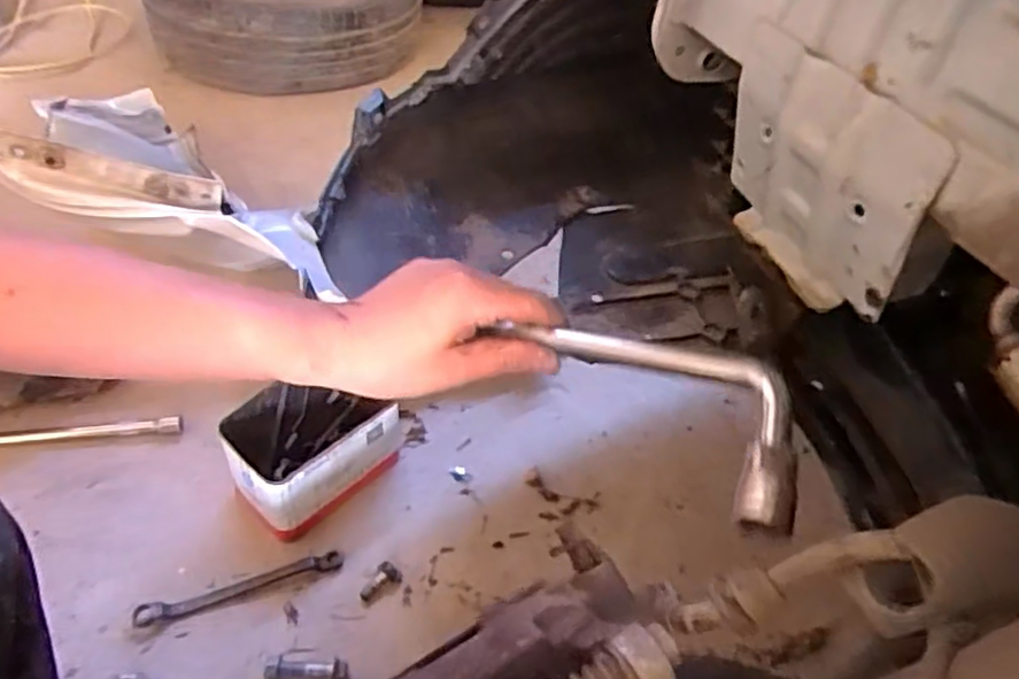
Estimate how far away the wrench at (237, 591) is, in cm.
71.0
